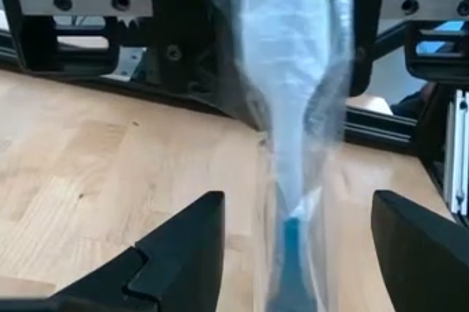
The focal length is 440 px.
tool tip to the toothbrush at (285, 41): 2.1 inches.
